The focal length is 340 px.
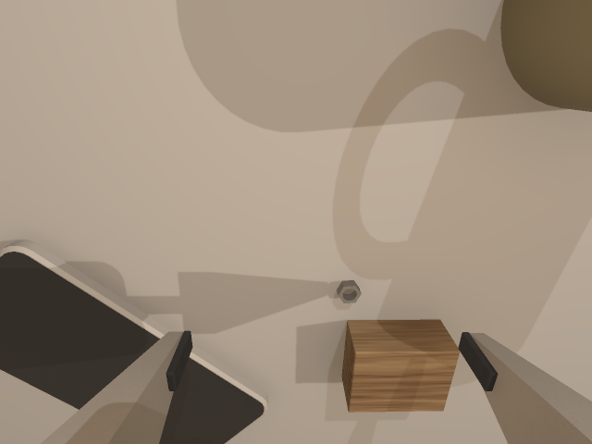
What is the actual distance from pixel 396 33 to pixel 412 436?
0.729ft

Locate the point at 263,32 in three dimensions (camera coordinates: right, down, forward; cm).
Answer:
(-1.2, -6.7, 11.9)

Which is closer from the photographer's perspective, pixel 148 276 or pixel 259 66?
pixel 259 66

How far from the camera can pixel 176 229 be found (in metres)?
0.149

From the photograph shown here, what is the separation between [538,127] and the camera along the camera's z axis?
135 mm

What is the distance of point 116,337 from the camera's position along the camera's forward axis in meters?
0.161

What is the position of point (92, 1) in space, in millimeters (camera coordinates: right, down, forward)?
(-69, -74, 114)

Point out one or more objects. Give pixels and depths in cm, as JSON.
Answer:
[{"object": "block", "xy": [398, 365], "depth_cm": 15.5}, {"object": "nut", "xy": [351, 296], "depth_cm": 16.3}, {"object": "phone", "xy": [99, 340], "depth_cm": 16.2}]

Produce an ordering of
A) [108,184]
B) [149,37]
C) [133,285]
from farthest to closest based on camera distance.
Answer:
1. [133,285]
2. [108,184]
3. [149,37]

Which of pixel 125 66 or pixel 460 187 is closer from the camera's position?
pixel 125 66

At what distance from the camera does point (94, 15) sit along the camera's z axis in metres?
0.116

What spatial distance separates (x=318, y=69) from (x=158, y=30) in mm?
58

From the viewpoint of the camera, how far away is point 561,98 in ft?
0.380

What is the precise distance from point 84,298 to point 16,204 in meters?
0.048

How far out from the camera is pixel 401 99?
130 mm

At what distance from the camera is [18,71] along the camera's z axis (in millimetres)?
122

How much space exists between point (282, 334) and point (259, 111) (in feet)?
0.361

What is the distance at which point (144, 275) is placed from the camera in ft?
0.517
